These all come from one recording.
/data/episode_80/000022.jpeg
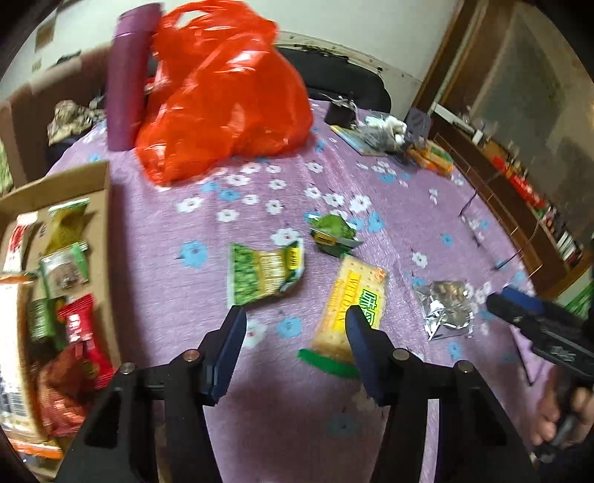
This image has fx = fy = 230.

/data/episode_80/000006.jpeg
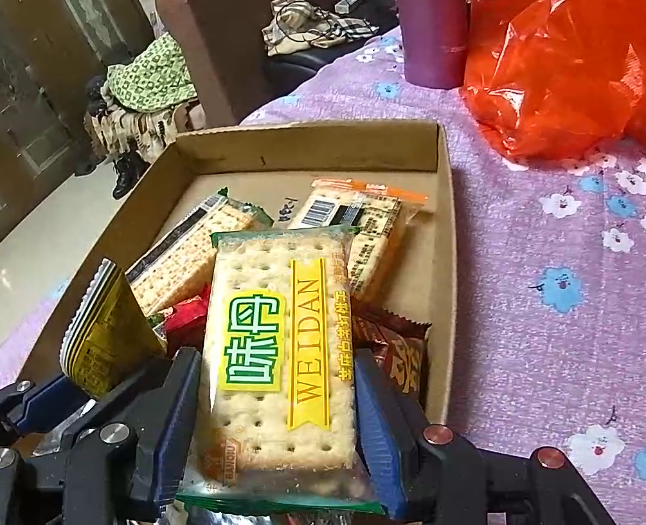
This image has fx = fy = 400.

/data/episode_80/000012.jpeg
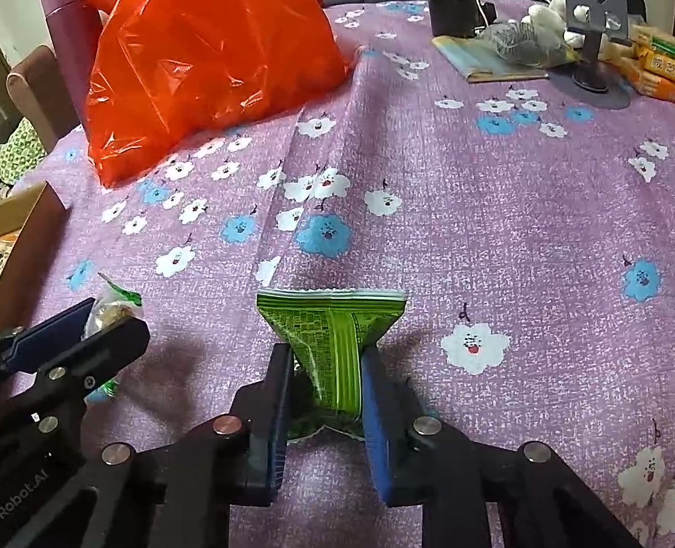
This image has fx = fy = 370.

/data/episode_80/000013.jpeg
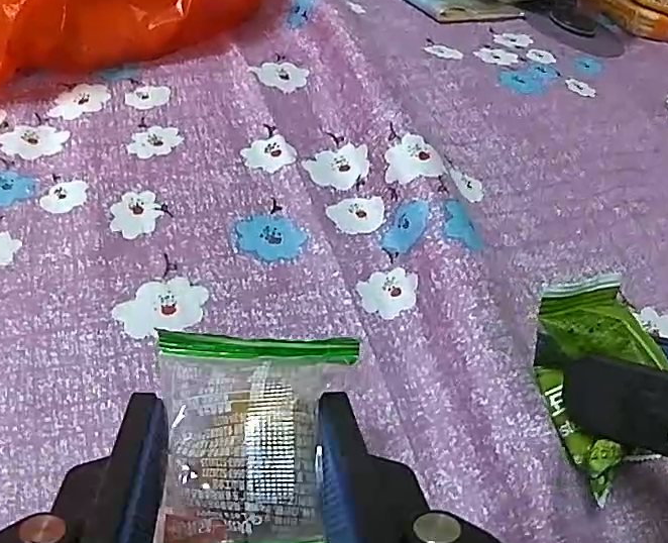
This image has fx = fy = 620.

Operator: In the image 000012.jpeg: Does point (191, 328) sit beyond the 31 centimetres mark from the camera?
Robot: Nope.
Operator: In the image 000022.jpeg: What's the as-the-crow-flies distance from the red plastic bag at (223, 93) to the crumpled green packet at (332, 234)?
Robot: 18.8 centimetres.
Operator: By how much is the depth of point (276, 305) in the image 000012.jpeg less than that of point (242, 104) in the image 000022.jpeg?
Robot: 8.5 centimetres.
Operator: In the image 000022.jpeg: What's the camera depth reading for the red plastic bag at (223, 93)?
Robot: 19.2 centimetres.
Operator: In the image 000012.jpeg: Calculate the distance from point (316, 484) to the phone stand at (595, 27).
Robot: 36.4 centimetres.
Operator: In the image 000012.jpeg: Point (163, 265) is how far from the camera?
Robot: 20.4 centimetres.
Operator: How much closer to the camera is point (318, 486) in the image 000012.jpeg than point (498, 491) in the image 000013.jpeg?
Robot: 3.3 centimetres.
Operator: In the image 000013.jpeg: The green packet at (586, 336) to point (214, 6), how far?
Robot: 21.7 centimetres.
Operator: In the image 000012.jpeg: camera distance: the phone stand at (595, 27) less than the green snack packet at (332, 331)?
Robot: Nope.
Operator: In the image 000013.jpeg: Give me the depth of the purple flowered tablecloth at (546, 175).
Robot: 25.6 centimetres.
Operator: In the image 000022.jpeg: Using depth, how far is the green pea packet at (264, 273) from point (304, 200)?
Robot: 12.2 centimetres.
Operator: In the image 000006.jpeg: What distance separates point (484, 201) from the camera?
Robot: 22.8 centimetres.
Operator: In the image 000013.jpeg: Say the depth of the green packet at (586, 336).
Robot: 15.3 centimetres.
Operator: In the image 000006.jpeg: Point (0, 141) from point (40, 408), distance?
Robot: 299.2 centimetres.
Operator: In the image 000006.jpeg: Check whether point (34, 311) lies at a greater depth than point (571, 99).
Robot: Yep.
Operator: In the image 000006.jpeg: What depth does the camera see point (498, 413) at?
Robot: 14.8 centimetres.
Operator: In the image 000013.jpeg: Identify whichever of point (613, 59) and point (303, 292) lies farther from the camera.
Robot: Point (613, 59).
